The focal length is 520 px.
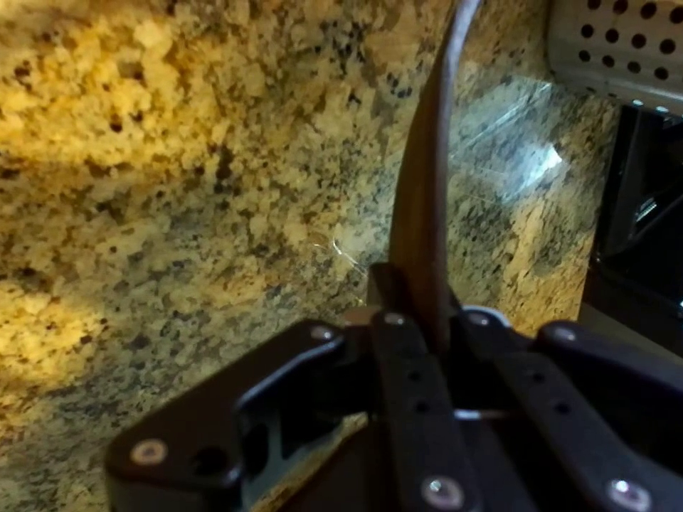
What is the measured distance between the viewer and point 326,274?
31.1 centimetres

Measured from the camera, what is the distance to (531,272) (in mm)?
485

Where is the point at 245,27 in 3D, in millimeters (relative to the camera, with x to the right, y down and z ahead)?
(-39, -93, 211)

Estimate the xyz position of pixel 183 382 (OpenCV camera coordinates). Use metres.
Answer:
(-0.086, 0.069, 0.279)

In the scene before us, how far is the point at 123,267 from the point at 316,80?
4.84 inches

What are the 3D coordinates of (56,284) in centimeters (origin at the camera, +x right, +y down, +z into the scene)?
(-11.8, 1.2, 21.0)

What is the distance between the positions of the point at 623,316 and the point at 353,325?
0.53 metres

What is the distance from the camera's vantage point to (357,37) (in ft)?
0.81

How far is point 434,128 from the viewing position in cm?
13.9

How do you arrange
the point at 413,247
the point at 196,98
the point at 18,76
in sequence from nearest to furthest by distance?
the point at 413,247
the point at 18,76
the point at 196,98

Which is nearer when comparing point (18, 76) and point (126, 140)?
point (18, 76)

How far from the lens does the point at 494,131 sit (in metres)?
0.35

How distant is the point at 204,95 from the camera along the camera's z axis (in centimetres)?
21.4

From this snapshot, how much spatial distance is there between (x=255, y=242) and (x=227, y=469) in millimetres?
190

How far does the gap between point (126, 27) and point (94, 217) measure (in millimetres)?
74

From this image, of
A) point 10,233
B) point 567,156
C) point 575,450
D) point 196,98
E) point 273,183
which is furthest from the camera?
point 567,156

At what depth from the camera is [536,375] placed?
9.8 cm

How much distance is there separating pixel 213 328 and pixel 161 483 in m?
0.20

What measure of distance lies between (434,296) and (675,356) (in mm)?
509

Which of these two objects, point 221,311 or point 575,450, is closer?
point 575,450

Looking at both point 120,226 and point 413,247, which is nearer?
point 413,247

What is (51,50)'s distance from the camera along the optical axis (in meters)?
0.17

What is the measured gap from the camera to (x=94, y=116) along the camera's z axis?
0.624 feet
